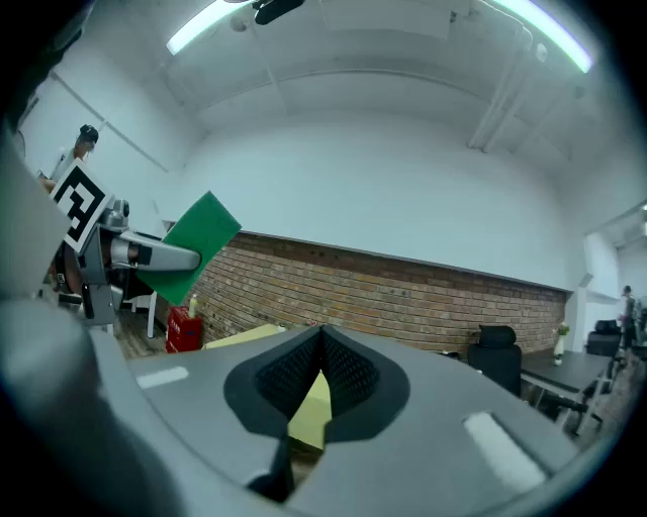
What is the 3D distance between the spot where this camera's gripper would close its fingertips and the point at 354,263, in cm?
102.7

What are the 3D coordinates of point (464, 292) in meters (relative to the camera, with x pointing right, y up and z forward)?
(1.062, -0.285, 0.903)

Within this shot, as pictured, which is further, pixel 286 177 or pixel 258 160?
pixel 258 160

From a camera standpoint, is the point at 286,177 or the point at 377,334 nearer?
the point at 377,334

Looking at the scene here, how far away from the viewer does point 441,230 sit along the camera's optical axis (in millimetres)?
913

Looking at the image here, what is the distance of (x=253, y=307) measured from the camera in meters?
1.155

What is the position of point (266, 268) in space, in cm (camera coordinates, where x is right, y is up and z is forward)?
(-47.9, -11.1, 121.8)

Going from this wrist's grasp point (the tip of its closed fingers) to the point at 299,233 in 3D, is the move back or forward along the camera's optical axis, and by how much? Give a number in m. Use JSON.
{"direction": "forward", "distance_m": 0.975}

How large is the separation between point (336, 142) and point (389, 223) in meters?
0.931

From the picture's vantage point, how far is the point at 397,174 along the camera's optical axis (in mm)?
1064

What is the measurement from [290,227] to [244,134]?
166.1 cm

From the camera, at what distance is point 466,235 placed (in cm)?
86.9

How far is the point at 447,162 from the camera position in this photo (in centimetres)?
101.7

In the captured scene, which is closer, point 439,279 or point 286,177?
point 439,279

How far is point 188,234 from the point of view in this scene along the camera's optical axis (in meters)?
0.159

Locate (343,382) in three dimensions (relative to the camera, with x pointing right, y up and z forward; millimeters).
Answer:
(12, -78, 77)

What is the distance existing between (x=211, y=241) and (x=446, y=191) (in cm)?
144.3

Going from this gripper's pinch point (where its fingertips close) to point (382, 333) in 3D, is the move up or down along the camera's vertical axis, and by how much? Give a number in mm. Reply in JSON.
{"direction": "down", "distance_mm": 496}

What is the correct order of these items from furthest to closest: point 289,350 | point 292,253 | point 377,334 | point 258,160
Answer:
point 258,160, point 292,253, point 377,334, point 289,350

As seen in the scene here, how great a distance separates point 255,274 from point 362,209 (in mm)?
997

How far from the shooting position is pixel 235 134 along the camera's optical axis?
1622 millimetres

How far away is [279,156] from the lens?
1.320 meters

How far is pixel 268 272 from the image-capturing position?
3.959ft

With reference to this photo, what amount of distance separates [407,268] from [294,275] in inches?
33.40

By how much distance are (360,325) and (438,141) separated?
5.935 feet

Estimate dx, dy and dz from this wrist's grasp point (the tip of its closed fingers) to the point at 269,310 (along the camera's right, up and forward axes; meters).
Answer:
(-0.424, -0.386, 1.021)

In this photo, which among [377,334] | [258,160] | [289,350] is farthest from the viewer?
[258,160]
